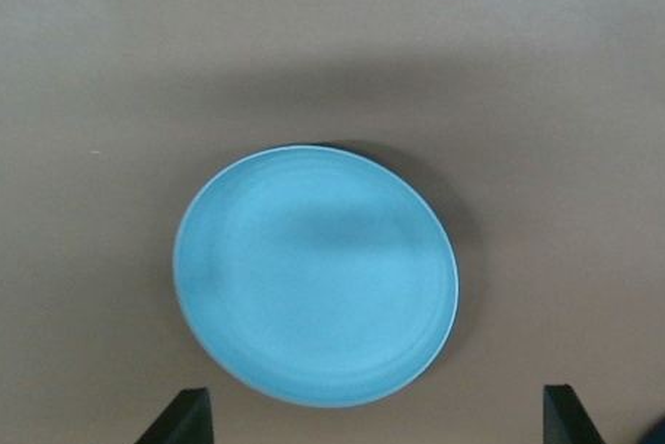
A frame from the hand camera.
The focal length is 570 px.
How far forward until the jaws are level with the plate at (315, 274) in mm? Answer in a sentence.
Measured along the approach axis, the fingertips are short of the plate at (315, 274) by 250mm.
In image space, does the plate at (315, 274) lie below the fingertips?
No.
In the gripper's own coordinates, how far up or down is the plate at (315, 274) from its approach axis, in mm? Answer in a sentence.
The up/down offset of the plate at (315, 274) from the tool axis, in the gripper's frame, is 32mm down.
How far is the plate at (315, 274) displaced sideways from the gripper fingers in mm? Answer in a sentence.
The sideways correction needed to align the end effector with the plate at (315, 274) is 62mm left.
